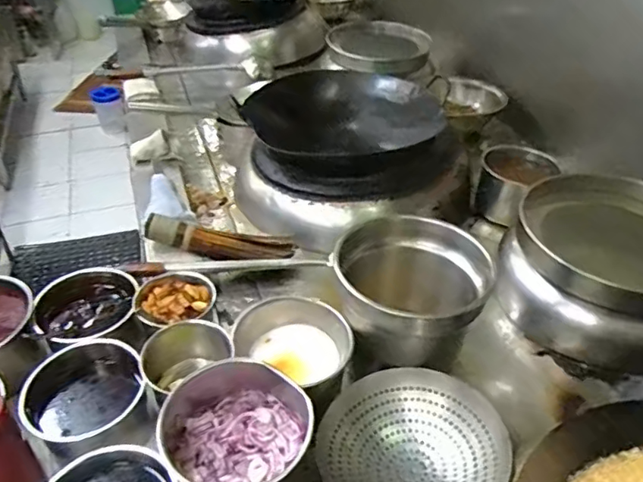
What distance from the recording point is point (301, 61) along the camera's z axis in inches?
74.13

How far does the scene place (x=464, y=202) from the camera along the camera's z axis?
120.6 centimetres

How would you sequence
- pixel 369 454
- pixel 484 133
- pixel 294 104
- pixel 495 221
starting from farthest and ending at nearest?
1. pixel 484 133
2. pixel 294 104
3. pixel 495 221
4. pixel 369 454

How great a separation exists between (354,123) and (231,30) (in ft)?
2.840

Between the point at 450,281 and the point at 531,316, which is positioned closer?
the point at 450,281

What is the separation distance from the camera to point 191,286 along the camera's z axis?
867 mm

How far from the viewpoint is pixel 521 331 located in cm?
95.8

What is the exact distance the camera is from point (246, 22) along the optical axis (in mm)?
1897

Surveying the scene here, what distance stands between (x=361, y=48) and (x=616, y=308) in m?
1.204

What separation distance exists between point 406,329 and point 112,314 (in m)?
0.474

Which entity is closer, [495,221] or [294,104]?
[495,221]

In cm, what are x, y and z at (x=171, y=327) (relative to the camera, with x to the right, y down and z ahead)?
(-21.9, 12.7, 79.1)

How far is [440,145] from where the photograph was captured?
3.817 feet

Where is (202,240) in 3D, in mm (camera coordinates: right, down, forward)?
(-228, -1, 1033)

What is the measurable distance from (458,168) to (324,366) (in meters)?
0.565

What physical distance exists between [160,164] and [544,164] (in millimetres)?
894

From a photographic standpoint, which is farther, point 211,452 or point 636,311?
point 636,311

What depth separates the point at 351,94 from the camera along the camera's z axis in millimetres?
1349

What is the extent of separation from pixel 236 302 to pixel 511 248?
1.769 ft

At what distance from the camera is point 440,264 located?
857 mm

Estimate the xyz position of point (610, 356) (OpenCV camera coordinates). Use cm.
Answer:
(47.2, 18.9, 88.5)

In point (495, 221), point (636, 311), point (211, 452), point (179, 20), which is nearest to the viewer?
point (211, 452)

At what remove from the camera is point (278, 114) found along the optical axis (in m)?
1.365
